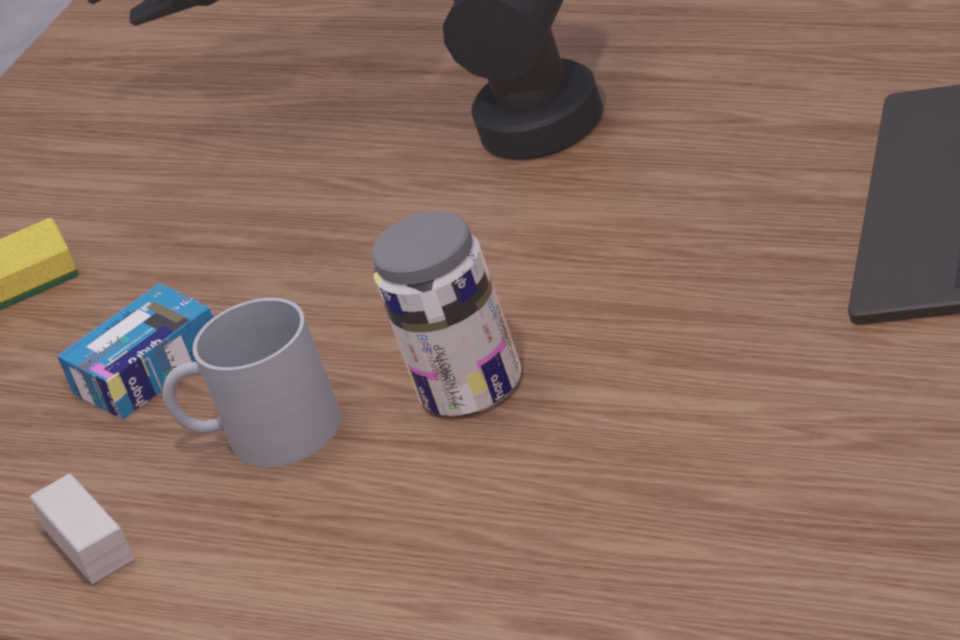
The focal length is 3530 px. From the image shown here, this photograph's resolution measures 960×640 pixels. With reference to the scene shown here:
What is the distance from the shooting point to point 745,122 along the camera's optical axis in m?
2.932

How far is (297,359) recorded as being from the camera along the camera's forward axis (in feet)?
8.816

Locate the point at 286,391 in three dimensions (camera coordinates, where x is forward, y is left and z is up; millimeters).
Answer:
(2689, 147, -54)

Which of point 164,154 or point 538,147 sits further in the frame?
point 164,154

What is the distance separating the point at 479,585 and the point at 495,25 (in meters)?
0.573

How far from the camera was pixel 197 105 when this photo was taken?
3216 mm

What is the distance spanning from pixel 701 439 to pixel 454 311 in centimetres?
21.1

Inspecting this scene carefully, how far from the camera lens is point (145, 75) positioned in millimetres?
3289

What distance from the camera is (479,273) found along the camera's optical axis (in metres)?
2.656

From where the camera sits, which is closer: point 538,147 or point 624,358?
point 624,358

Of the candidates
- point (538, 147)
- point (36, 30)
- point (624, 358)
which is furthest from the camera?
point (36, 30)

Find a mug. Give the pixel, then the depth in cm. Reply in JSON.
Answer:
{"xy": [261, 383], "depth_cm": 267.9}

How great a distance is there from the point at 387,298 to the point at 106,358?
11.74 inches

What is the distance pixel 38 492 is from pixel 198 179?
471mm

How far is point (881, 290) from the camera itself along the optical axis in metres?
2.667

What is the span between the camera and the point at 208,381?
2700mm

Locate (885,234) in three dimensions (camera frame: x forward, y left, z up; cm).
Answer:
(272.4, -31.3, 6.6)

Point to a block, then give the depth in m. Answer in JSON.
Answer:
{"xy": [81, 528], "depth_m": 2.670}

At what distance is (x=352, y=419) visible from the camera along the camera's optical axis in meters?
2.746
